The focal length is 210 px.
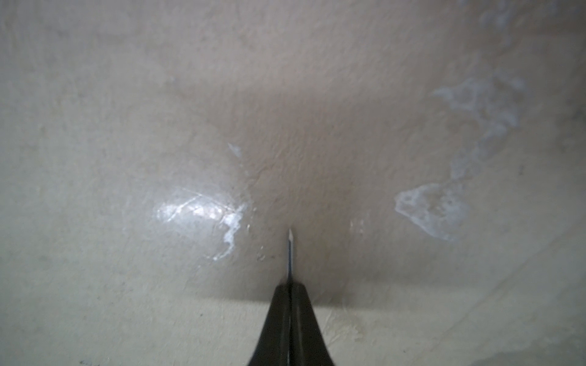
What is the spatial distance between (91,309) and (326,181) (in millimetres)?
124

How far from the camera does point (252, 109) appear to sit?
66 mm

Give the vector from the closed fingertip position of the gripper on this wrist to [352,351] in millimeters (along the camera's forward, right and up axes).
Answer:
(9, 31, -30)

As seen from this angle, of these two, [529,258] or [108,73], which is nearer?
[108,73]

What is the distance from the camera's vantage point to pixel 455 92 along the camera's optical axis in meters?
0.065

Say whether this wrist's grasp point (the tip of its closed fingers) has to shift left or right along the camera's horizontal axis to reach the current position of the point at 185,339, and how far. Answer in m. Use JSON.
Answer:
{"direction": "left", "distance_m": 0.054}

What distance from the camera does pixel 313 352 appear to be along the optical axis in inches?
2.38

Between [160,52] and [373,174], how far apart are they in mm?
77

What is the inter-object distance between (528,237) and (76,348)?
0.716ft

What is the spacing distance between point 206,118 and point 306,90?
0.033 meters

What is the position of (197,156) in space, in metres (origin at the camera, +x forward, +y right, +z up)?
(0.071, -0.032, 0.008)

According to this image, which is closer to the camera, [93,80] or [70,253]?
[93,80]

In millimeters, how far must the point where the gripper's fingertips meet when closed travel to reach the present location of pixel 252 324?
23

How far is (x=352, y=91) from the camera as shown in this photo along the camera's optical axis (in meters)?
0.064

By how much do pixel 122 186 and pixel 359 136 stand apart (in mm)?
86

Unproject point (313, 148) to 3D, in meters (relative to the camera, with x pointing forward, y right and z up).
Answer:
(0.070, 0.008, 0.011)

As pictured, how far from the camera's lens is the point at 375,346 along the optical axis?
0.341 feet

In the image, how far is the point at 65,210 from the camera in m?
0.077

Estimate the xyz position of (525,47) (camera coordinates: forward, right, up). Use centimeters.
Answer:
(6.0, 6.9, 3.7)

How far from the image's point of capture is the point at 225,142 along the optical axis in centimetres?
6.9

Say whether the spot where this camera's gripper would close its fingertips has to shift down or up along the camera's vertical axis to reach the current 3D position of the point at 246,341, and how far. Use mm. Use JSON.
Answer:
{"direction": "down", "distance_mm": 24}

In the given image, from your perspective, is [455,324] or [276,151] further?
[455,324]

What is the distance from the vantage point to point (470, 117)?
68 millimetres

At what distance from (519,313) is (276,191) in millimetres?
129

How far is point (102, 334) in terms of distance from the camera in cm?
10.4
